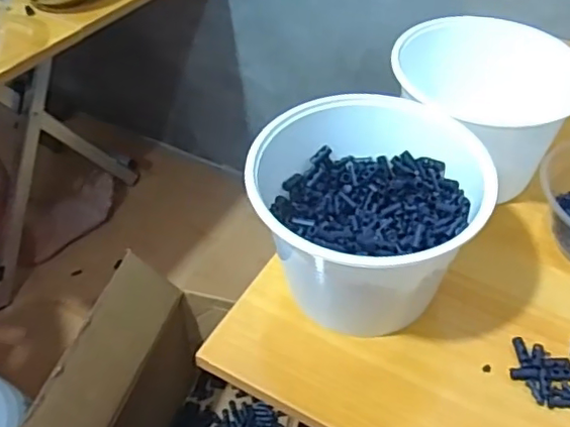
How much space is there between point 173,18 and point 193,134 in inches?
10.38

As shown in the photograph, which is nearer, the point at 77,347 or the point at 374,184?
the point at 374,184

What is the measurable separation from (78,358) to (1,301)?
50.5cm

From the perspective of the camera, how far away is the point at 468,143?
42.0cm

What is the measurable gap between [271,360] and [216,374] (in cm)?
3.8

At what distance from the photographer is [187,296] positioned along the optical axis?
0.859 m

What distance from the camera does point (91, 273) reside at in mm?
1154

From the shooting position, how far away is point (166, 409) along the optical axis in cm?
90.5

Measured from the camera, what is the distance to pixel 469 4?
76.6 cm

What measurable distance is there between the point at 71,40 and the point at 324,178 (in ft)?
1.524

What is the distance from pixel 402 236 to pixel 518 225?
146mm

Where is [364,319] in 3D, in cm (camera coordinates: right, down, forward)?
(5.5, 7.1, 40.9)

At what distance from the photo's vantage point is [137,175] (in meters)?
1.301

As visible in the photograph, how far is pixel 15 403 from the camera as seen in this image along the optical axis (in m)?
0.672

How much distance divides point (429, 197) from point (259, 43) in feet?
2.244

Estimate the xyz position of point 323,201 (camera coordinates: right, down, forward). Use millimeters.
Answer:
(32, -10, 475)

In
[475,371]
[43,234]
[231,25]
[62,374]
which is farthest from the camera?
[43,234]

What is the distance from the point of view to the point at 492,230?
50.6 cm

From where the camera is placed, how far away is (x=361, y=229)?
17.28 inches

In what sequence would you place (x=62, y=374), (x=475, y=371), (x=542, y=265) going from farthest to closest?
(x=62, y=374) → (x=542, y=265) → (x=475, y=371)

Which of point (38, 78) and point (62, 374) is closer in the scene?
point (62, 374)

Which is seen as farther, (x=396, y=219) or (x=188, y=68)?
(x=188, y=68)

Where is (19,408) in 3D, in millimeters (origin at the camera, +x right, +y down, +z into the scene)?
(-269, 197, 666)
